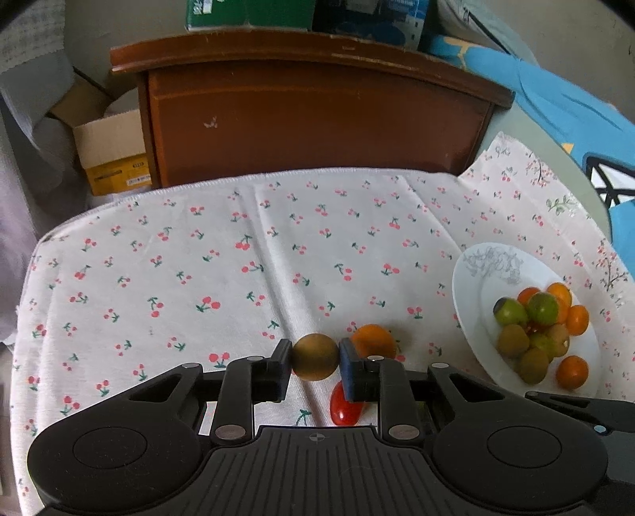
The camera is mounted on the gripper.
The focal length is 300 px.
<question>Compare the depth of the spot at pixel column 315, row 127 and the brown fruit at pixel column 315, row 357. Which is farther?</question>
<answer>The spot at pixel column 315, row 127</answer>
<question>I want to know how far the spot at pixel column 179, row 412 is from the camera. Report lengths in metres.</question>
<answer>Around 0.065 m</answer>
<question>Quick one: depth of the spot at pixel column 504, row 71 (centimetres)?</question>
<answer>Around 30.7 cm</answer>
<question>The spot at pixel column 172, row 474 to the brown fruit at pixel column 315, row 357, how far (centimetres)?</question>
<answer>Around 10.1 cm</answer>
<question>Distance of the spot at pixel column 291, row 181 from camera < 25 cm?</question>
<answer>Nope</answer>
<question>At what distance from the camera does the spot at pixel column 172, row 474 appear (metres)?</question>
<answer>Around 0.043 m</answer>
